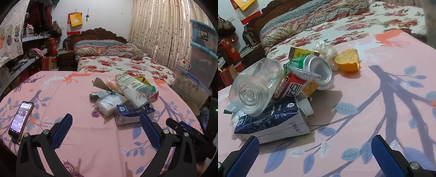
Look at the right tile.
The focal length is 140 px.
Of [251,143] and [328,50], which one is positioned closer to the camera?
[251,143]

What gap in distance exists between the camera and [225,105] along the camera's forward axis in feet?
1.302

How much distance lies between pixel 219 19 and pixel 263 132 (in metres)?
2.482

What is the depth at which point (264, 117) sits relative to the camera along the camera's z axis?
186mm

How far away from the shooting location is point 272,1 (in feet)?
5.979

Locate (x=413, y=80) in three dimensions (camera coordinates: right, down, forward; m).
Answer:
(0.175, -0.020, 0.237)

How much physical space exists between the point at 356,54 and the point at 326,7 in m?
1.728

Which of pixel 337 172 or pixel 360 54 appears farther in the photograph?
pixel 360 54

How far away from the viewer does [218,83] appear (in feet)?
4.401

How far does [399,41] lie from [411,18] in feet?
2.243

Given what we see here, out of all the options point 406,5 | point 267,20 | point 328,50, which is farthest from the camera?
point 267,20

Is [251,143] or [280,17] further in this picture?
[280,17]

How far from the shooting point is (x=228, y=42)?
5.543 feet

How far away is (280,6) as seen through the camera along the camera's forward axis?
6.248 feet

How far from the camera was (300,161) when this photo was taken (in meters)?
0.172

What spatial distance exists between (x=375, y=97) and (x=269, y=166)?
213mm

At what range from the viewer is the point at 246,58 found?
1747mm

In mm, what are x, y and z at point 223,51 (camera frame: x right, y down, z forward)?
(-1527, -610, 1574)

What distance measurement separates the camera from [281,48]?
1.075 metres

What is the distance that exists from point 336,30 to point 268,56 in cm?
58.1

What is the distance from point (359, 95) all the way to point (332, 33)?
83.3 centimetres

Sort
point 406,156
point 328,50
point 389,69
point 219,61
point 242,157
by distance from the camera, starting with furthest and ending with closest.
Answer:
point 219,61, point 328,50, point 389,69, point 406,156, point 242,157

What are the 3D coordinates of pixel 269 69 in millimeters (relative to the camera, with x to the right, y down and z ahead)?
(-87, -30, 195)
